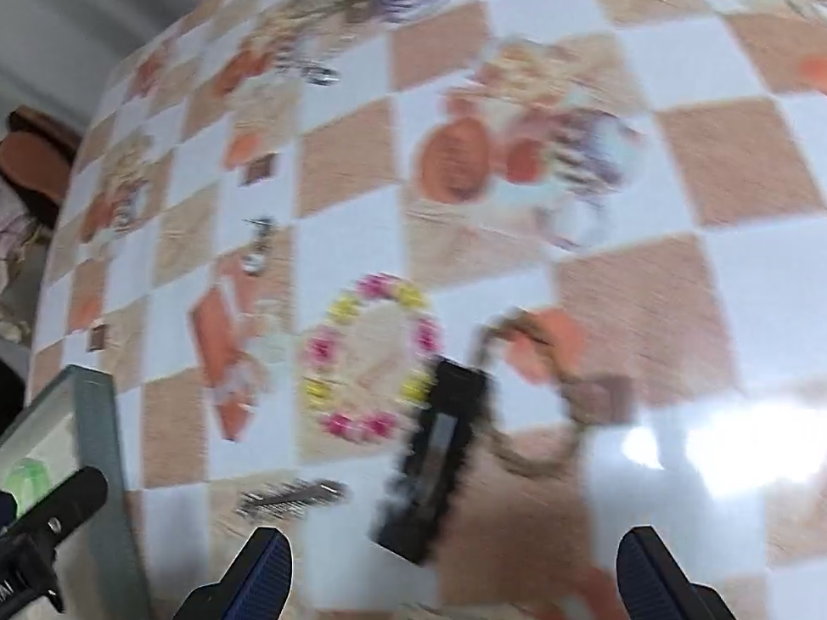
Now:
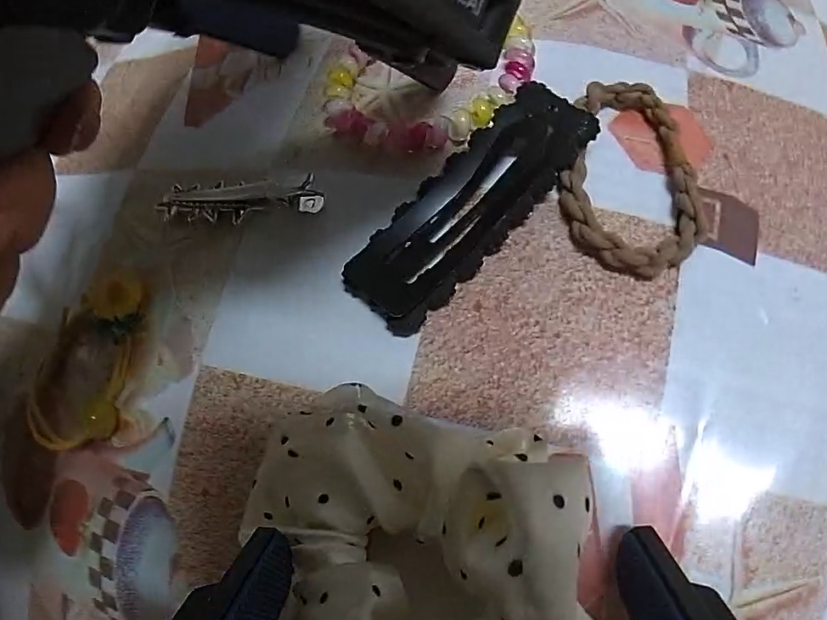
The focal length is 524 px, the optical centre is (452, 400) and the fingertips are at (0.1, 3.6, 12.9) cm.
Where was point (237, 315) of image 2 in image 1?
[322, 574]
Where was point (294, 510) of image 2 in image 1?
out of view
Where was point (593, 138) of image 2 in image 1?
[487, 388]
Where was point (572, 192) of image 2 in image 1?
[489, 434]
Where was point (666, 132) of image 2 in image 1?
[546, 347]
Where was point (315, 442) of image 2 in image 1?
out of view
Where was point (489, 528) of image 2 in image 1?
out of view
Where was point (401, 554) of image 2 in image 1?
out of view
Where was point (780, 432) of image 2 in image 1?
[690, 542]
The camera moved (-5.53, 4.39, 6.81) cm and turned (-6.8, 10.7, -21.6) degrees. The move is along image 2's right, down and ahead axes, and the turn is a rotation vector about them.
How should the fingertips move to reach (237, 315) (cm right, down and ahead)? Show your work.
Same point in image 1: (322, 574)
Lens distortion: too large to triangulate
Depth ~ 14.4 cm
Right of the camera ~ -6.3 cm
Down from the camera ~ -2.5 cm
Offset = (right, down, depth) - fingertips = (-6.3, -2.5, 14.4) - (0.1, 3.6, 12.9) = (-6.4, -6.1, 1.5) cm
Between the fingers? no
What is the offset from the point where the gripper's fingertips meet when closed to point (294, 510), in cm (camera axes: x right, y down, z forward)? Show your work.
Same point in image 1: out of view, so can't triangulate
Depth ~ 11.5 cm
Right of the camera ~ -3.6 cm
Down from the camera ~ 2.5 cm
Offset = (right, down, depth) - fingertips = (-3.6, 2.5, 11.5) - (0.1, 3.6, 12.9) = (-3.7, -1.1, -1.4) cm
Between the fingers? maybe
